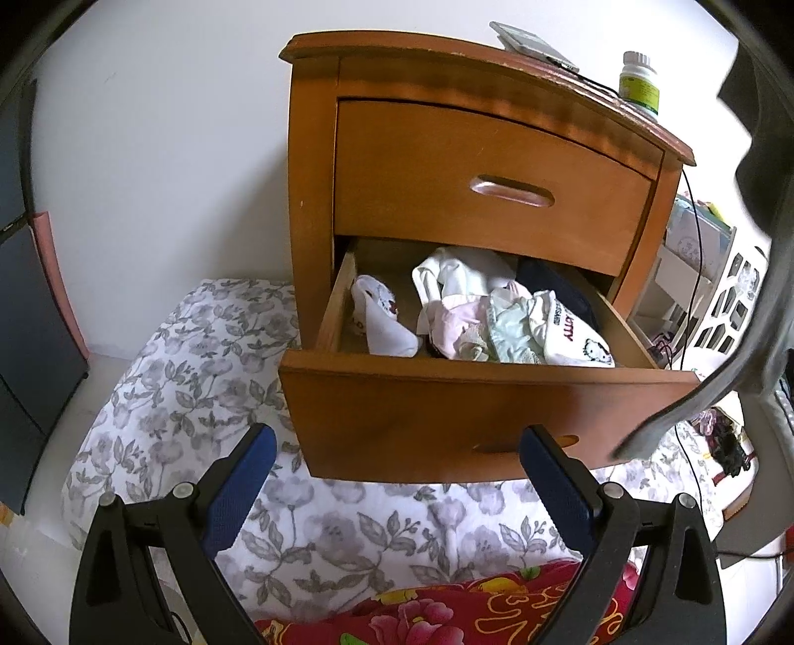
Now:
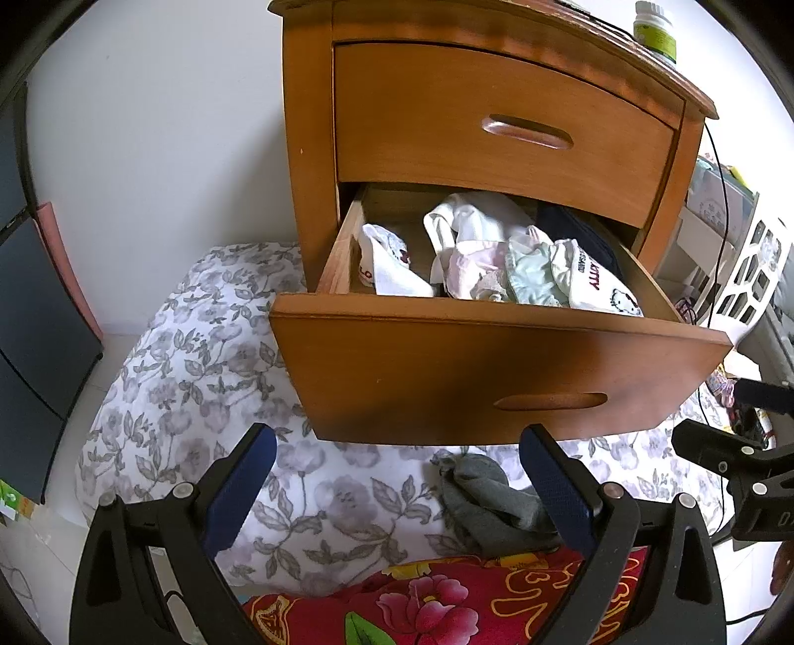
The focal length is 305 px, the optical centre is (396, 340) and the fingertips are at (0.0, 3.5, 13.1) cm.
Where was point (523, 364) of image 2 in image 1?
[500, 414]
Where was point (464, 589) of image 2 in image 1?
[450, 610]
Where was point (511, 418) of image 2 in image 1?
[490, 459]
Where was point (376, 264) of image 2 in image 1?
[368, 318]
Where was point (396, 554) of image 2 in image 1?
[383, 584]
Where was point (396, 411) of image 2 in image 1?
[384, 454]
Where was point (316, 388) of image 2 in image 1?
[314, 434]
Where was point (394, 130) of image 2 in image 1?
[389, 188]
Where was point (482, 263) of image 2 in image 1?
[465, 317]
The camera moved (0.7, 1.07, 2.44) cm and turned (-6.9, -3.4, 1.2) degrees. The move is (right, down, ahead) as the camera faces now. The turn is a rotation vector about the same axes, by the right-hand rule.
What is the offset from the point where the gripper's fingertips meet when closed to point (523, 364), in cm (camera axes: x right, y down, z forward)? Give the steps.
Same point in image 1: (500, 414)
Lens distortion: too large to triangulate
Depth ≈ 16.7 cm
Right of the camera ≈ 7.4 cm
Down from the camera ≈ 1.4 cm
Offset = (right, down, depth) − fingertips = (7.4, 1.4, 16.7) − (0.0, 3.5, 13.1) = (7.4, -2.1, 3.6) cm
Would closing now pinch that exact spot? no
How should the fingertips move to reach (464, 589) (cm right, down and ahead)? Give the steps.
Same point in image 1: (450, 610)
Lens distortion: too large to triangulate
Depth ≈ 15.0 cm
Right of the camera ≈ 4.6 cm
Down from the camera ≈ 16.8 cm
Offset = (right, down, depth) − fingertips = (4.6, 16.8, 15.0) − (0.0, 3.5, 13.1) = (4.6, 13.3, 1.9) cm
Would closing now pinch that exact spot? no
